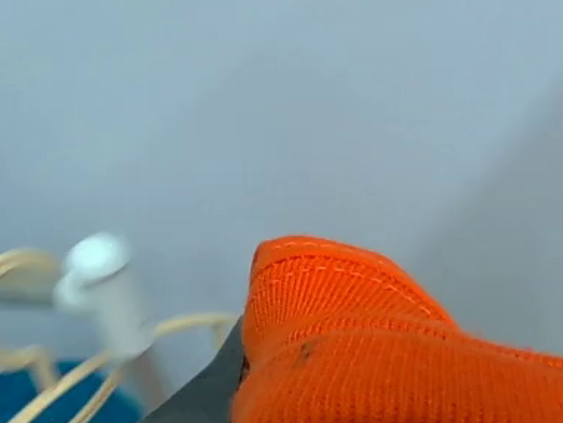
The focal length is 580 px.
Along the viewing direction, how far away is the surface at 495,55? [metres]

0.463 m

Along the viewing direction, how far away is the surface at 355,161? [metres]

0.521 m

Along the viewing direction, how far away is the surface at 314,156? [metres]

0.527 m

